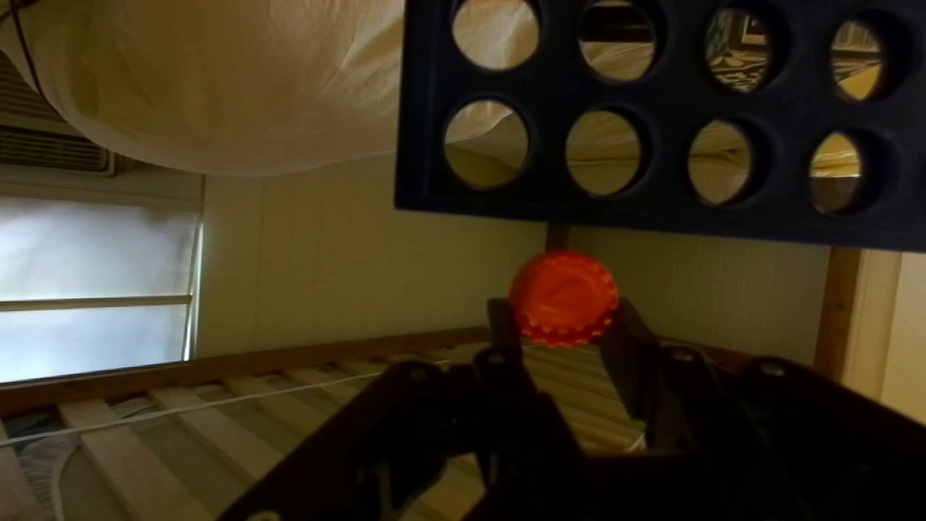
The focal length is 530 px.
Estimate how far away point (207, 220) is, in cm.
123.9
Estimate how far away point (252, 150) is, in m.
0.495
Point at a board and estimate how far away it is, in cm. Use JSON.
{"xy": [670, 101], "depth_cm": 14.6}
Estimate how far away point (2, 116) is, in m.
0.959
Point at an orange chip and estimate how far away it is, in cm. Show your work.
Location: (565, 295)
Endpoints: (508, 298), (618, 298)
Size in pixels = 618 - 508 = 110 px
Actual size ≈ 3.3 cm
Distance = focal length × actual size / size in pixels = 530 × 3.3 / 110 = 15.9 cm
